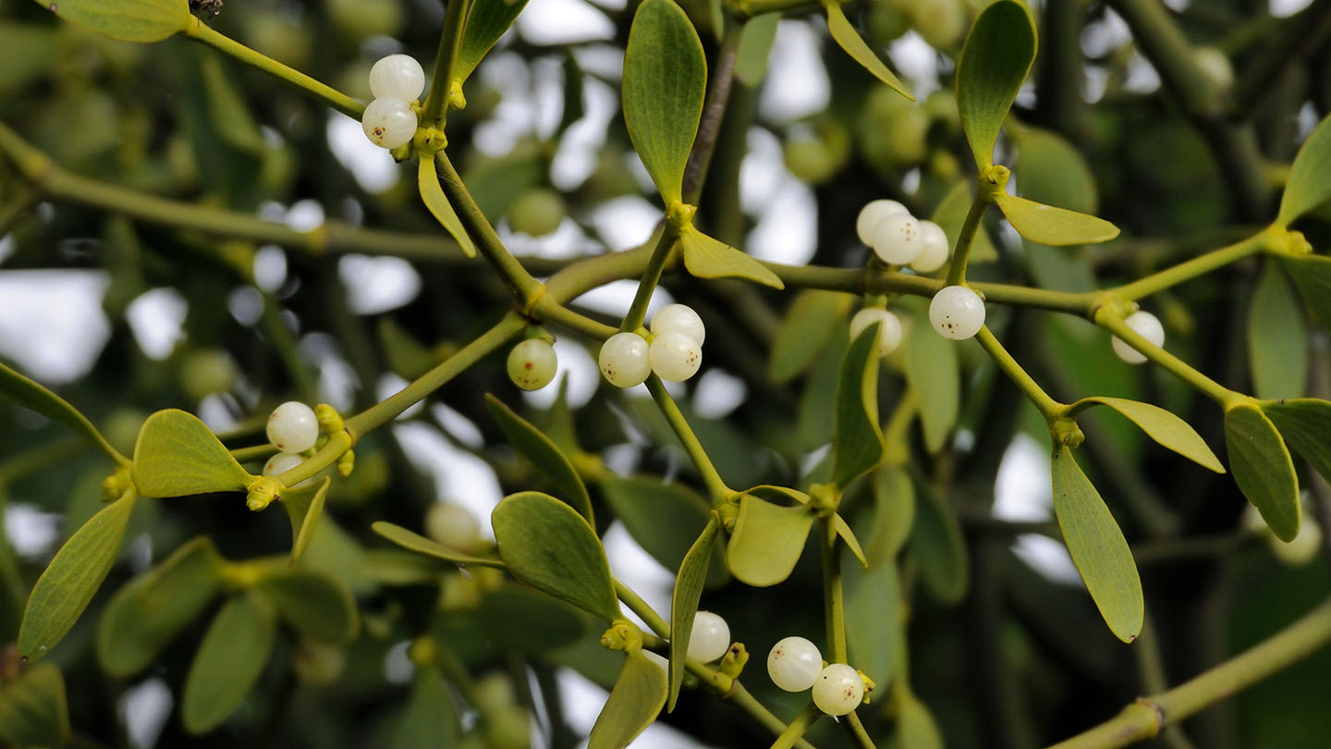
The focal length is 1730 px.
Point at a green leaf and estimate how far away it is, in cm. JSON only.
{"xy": [1097, 548], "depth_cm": 26.5}
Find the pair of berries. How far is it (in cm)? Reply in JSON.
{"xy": [658, 353], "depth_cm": 27.2}
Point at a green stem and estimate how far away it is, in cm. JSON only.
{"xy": [274, 68], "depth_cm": 25.5}
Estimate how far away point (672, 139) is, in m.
0.26
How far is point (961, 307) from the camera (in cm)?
27.0
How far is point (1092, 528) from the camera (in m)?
0.27
